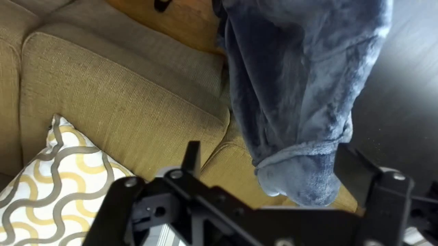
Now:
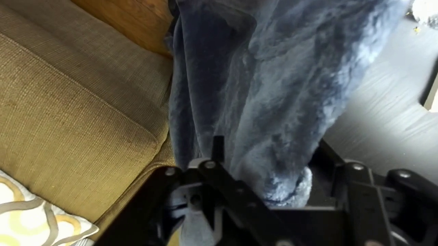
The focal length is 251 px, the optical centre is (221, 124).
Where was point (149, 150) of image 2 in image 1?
[218, 133]
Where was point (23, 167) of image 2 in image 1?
[129, 156]
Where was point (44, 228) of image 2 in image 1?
hidden
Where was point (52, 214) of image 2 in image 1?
hidden
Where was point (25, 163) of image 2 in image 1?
[131, 152]
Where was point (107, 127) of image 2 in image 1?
[187, 118]
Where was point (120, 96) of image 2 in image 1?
[191, 93]
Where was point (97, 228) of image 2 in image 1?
hidden
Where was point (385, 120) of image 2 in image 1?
[423, 83]
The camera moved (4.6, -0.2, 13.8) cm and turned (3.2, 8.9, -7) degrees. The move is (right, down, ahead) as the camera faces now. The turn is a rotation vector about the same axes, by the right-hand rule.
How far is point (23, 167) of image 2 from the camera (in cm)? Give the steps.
In image 1: (129, 156)
Lens distortion: small
Corrected for the turn = (129, 156) rotated by (-3.2, -8.9, 7) degrees = (76, 158)
Disparity in x = 76 - 23 = 53 px
Pixels from centre = 76 - 221 = -145 px
Depth = (focal length * move right - pixels from centre * move ahead) / disparity = (251 * 4.6 - (-145) * 13.8) / 53 = (1154.6 - (-2001)) / 53 = 3155.6 / 53 = 59.5 cm
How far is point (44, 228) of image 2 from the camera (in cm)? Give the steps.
In image 1: hidden, so can't triangulate
Depth by eye ~ 59.1 cm
